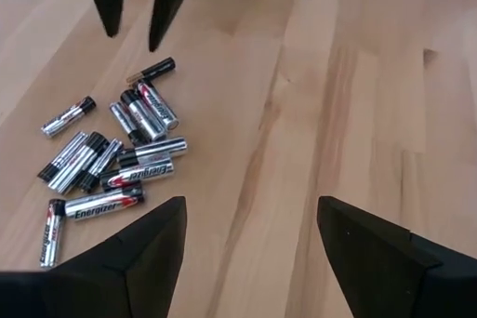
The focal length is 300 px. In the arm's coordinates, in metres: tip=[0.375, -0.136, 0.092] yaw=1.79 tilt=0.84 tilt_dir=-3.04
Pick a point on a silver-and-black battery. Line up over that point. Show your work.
Silver-and-black battery: at (95, 146)
Spot straight below the gripper: (223, 259)
Error right in the image ≈ -0.093 m
Error up in the image ≈ 0.073 m
Image right, in the arm's axes = (cos(yaw), sin(yaw)) = (cos(1.79), sin(1.79)) = (-0.217, 0.976)
Image up, in the arm's axes = (-sin(yaw), cos(yaw)) = (-0.976, -0.217)
Move = error right × image right + error up × image up = -0.093 × (-0.217, 0.976) + 0.073 × (-0.976, -0.217) = (-0.051, -0.107) m
Target = tip + move = (0.375, -0.136) + (-0.051, -0.107) = (0.324, -0.243) m
Length of the move = √((-0.051)² + (-0.107)²) = 0.119 m
Lined up already (within 0.02 m)? 0.119 ≥ 0.02, so no
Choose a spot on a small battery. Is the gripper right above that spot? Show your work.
Small battery: at (154, 100)
Spot straight below the gripper: (223, 259)
Error right in the image ≈ -0.056 m
Error up in the image ≈ 0.114 m
Image right, in the arm's axes = (cos(yaw), sin(yaw)) = (cos(1.79), sin(1.79)) = (-0.217, 0.976)
Image up, in the arm's axes = (-sin(yaw), cos(yaw)) = (-0.976, -0.217)
Move = error right × image right + error up × image up = -0.056 × (-0.217, 0.976) + 0.114 × (-0.976, -0.217) = (-0.099, -0.079) m
Target = tip + move = (0.375, -0.136) + (-0.099, -0.079) = (0.276, -0.215) m
Length of the move = √((-0.099)² + (-0.079)²) = 0.127 m
Lined up (within 0.02 m)? 0.127 ≥ 0.02, so no
